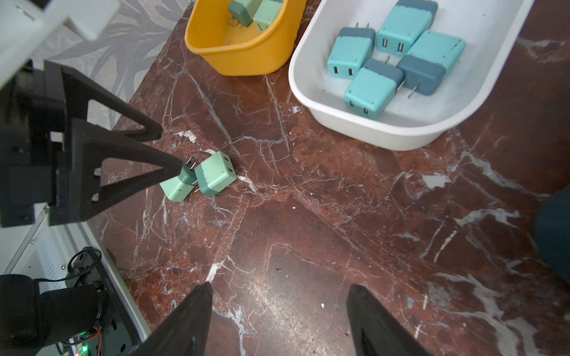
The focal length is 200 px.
What is the separation between the fingertips and the white storage box at pixel (487, 22)? Use cm. A rough figure will do. 31 centimeters.
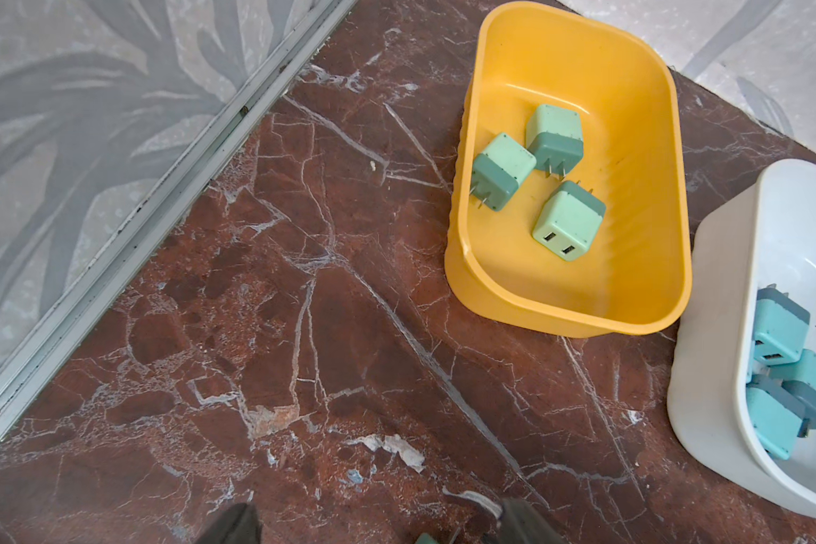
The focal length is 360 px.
What is the separation between the fingertips and the sage green plug at pixel (569, 220)? Use cm. A rough figure will do. 27 centimeters.
